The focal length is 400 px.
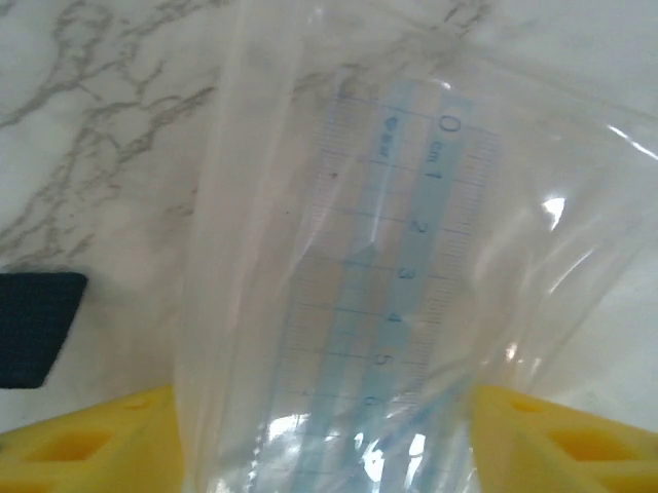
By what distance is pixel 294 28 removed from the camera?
76 millimetres

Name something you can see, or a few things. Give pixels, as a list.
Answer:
- clear packet (257,205)

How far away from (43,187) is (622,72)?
0.120 m

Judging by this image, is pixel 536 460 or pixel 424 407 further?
pixel 424 407

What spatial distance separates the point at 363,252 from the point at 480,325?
1.35 inches

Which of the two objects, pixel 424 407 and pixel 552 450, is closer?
pixel 552 450

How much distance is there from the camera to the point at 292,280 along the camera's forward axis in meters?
0.086

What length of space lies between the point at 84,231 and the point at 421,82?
7.4 centimetres

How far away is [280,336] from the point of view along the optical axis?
88 millimetres

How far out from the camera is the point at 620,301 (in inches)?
3.88

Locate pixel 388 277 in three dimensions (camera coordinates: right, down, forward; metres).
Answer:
(0.013, 0.007, 0.089)

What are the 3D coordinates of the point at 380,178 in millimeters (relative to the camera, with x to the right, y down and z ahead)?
(10, -14, 84)

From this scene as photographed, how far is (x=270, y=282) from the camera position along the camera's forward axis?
0.086 m

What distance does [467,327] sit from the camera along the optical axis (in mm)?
94

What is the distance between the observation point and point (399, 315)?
0.299ft

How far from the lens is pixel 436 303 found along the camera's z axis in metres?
0.092

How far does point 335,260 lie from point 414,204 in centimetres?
2.1
